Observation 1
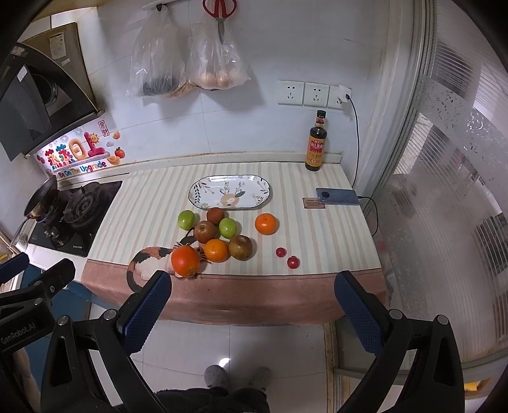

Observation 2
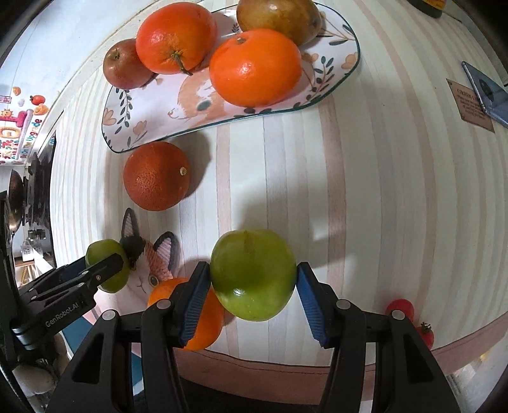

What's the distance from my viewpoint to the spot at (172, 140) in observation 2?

16.4 cm

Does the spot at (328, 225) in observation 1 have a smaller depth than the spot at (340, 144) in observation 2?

No

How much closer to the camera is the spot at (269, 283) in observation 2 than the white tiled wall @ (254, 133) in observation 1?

59.8 cm

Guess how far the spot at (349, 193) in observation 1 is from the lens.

65.4 cm

